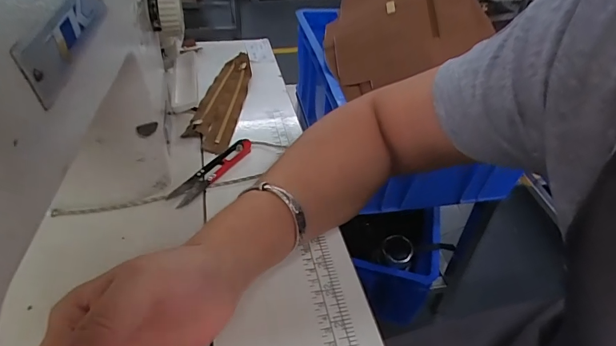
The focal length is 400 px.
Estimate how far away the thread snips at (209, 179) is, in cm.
39.4
